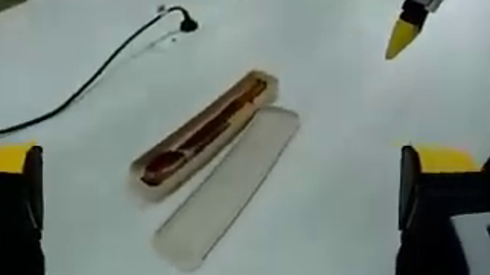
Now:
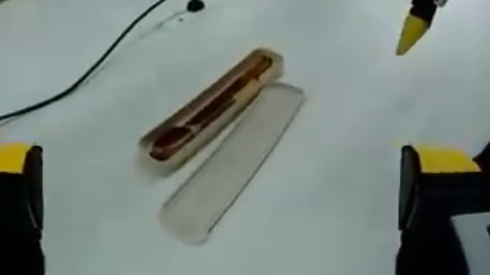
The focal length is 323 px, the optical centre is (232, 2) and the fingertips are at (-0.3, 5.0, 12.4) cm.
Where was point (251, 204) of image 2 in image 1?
[247, 229]
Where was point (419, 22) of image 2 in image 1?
[409, 26]
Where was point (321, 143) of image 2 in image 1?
[317, 166]
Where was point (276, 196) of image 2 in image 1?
[272, 221]
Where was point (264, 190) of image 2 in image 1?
[259, 215]
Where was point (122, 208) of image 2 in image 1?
[114, 233]
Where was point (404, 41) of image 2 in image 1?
[393, 46]
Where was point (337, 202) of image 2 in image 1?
[333, 223]
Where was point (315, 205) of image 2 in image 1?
[312, 228]
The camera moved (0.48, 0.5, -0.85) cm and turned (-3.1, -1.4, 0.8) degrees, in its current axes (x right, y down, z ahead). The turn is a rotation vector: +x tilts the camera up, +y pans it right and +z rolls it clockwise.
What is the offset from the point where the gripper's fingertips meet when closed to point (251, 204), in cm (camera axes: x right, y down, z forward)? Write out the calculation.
Same point in image 1: (247, 229)
Lens distortion: too large to triangulate
Estimated depth ≈ 27.9 cm
Right of the camera ≈ 1.9 cm
Down from the camera ≈ 20.3 cm
Offset = (right, down, depth) - fingertips = (1.9, 20.3, 27.9) - (-0.3, 5.0, 12.4) = (2.2, 15.3, 15.5) cm
Would closing now pinch that exact spot? no
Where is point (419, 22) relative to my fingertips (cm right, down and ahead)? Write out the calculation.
Same point in image 1: (409, 26)
Lens distortion: too large to triangulate
Estimated depth ≈ 29.1 cm
Right of the camera ≈ 19.1 cm
Down from the camera ≈ 2.0 cm
Offset = (right, down, depth) - fingertips = (19.1, 2.0, 29.1) - (-0.3, 5.0, 12.4) = (19.4, -3.0, 16.7) cm
Would closing now pinch that exact spot? no
